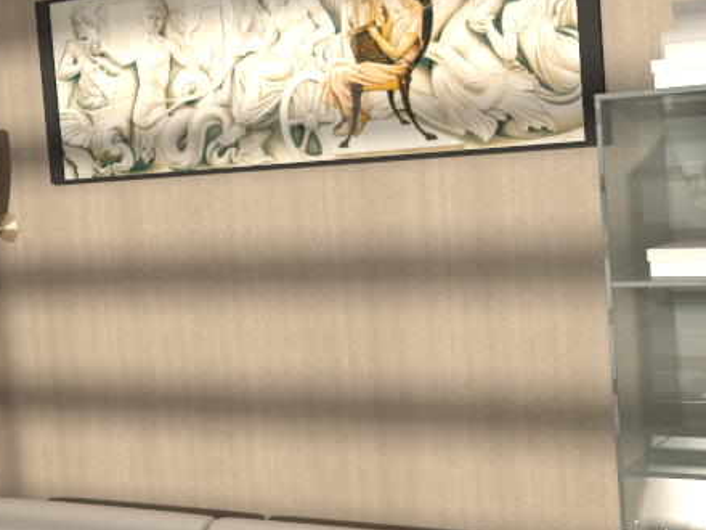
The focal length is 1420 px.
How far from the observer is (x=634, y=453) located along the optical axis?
8.23 ft

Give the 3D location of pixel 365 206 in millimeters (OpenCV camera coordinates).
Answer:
(27, -137, 3349)

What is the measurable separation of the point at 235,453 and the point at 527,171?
107 centimetres

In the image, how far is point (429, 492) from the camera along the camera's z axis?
11.0 feet

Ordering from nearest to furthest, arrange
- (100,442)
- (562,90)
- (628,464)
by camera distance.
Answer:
(628,464)
(562,90)
(100,442)

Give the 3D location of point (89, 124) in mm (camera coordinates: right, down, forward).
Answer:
(-694, -370, 3698)

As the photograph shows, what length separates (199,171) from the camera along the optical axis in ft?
11.6

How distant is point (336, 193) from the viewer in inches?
133

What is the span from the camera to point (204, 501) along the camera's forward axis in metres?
3.67

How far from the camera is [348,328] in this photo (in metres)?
3.41

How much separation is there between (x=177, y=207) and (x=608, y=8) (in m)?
1.21

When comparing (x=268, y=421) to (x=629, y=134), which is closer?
(x=629, y=134)

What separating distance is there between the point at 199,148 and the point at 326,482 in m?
0.88

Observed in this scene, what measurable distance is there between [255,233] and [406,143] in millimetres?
477

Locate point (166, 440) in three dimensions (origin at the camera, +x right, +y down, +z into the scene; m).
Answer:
(-0.49, 0.46, 3.71)

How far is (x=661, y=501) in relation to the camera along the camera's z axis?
2637 mm

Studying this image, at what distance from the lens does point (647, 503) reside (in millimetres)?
2563

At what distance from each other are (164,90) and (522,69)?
96cm

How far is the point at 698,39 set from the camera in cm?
238

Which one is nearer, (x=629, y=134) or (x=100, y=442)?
(x=629, y=134)

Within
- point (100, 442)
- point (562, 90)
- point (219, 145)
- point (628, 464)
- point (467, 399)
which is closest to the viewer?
point (628, 464)

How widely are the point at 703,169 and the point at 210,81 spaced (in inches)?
51.7

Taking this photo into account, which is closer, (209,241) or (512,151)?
(512,151)
